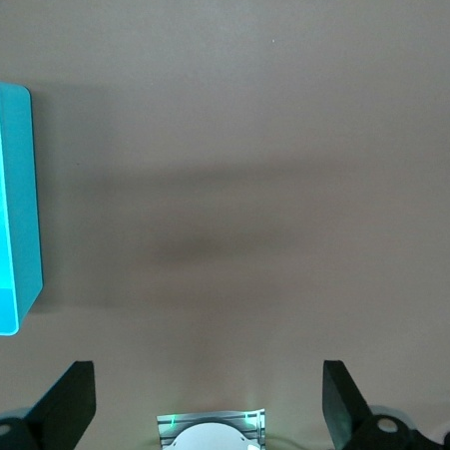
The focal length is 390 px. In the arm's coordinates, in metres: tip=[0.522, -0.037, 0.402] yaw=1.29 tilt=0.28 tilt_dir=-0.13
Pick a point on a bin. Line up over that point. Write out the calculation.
Bin: at (17, 226)
Where the gripper would land: (213, 161)
Error right in the image ~ -0.246 m
Error up in the image ~ -0.055 m
Image right, in the arm's axes = (cos(yaw), sin(yaw)) = (cos(1.29), sin(1.29)) = (0.277, 0.961)
Image up, in the arm's axes = (-sin(yaw), cos(yaw)) = (-0.961, 0.277)
Move = error right * image right + error up * image up = -0.246 * (0.277, 0.961) + (-0.055) * (-0.961, 0.277) = (-0.015, -0.252) m
Goal = tip + move = (0.522, -0.037) + (-0.015, -0.252) = (0.507, -0.289) m
Length of the move = sqrt((-0.015)**2 + (-0.252)**2) = 0.252 m
Lined up before the move (within 0.02 m)? 0.252 >= 0.02, so no
